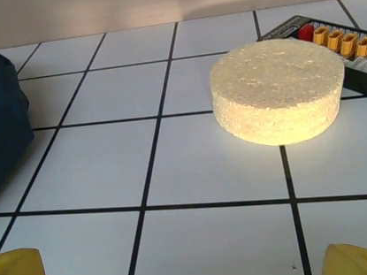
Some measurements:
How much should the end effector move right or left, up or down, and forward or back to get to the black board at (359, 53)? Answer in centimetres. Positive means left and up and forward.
(-15.5, 0.4, 22.8)
